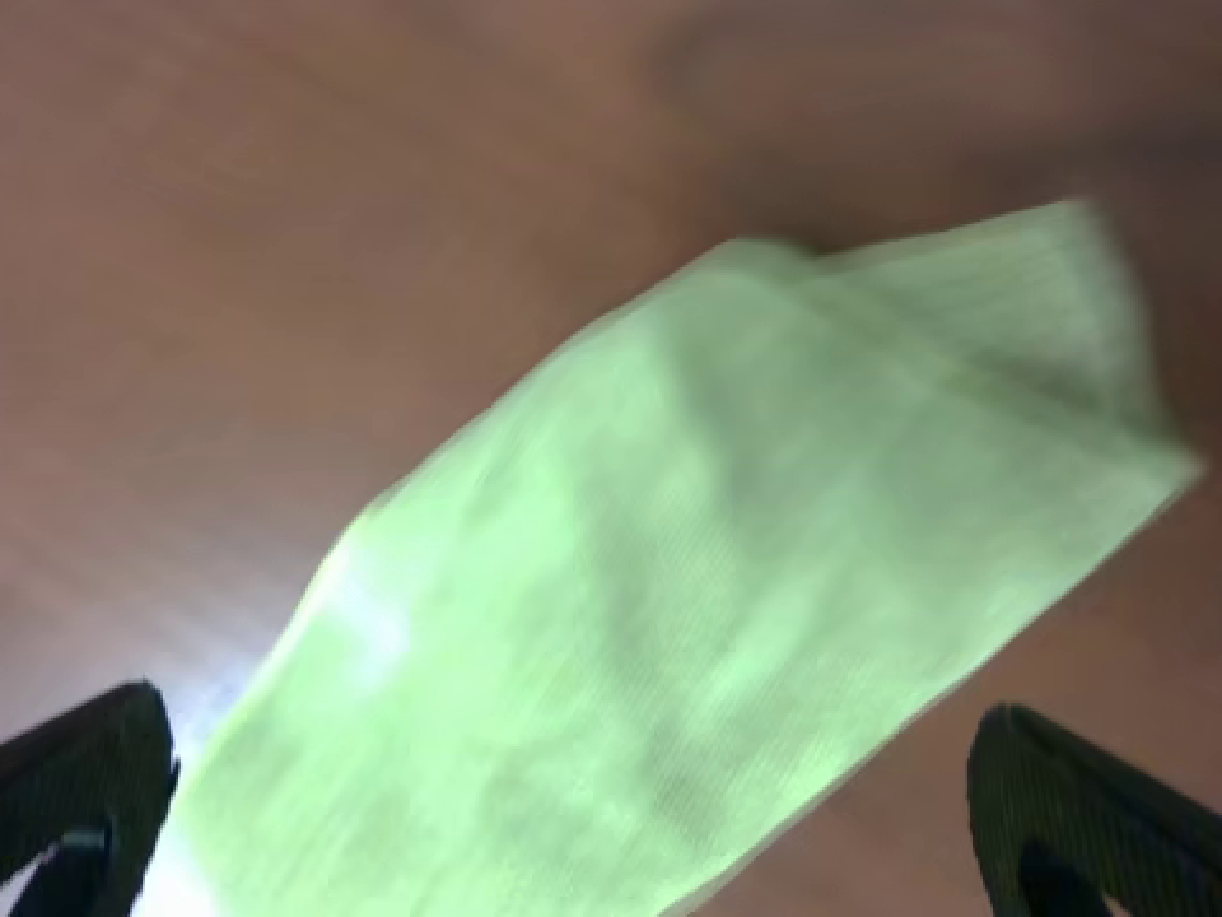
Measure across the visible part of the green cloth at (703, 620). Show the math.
True span ~ 14.7 cm
Endpoints: (514, 391), (836, 782)
Span in pixels = sqrt((836 - 514)**2 + (782 - 391)**2) = 507 px
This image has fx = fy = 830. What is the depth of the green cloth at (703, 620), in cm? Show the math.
Depth = focal length * true span / span in pixels = 830 * 14.7 / 507 = 24.1 cm
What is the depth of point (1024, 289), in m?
0.239
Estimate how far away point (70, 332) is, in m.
0.261
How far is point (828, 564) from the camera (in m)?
0.239
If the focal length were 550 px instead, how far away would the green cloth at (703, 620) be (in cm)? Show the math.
Depth = focal length * true span / span in pixels = 550 * 14.7 / 507 = 15.9 cm
